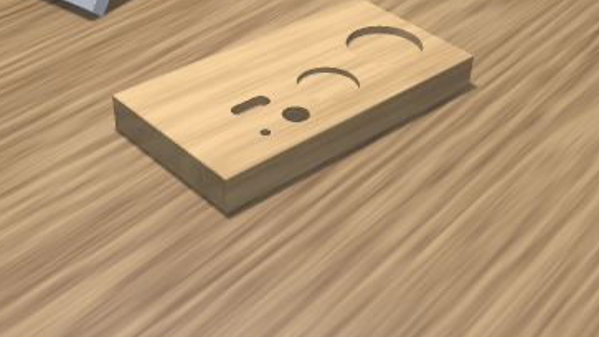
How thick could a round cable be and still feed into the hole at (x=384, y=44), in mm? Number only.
43
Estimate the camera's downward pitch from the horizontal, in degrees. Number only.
37
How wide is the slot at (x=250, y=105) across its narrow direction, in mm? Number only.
10
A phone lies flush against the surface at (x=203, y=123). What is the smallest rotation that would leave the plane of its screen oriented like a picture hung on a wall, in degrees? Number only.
90
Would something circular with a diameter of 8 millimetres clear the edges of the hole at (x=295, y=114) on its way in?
yes
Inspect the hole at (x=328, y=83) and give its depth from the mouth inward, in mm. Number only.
3
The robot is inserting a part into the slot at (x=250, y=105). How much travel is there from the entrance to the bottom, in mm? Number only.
6
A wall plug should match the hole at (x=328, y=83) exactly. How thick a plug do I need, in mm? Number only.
33
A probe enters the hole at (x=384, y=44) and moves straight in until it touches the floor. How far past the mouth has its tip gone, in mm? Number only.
5
